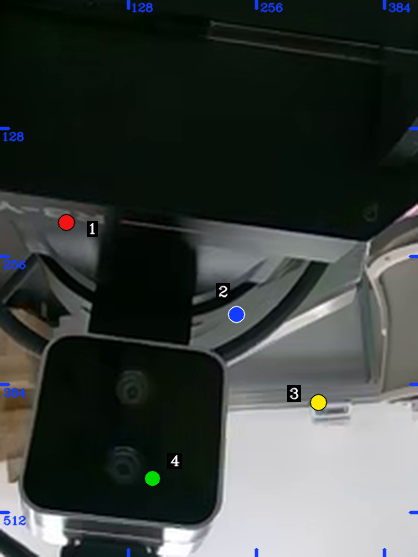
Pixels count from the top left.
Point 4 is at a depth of 0.6 feet.
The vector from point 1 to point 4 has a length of 0.2 feet.
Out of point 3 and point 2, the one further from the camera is point 3.
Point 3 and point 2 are 15.5 feet apart.
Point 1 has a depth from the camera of 0.6 feet.
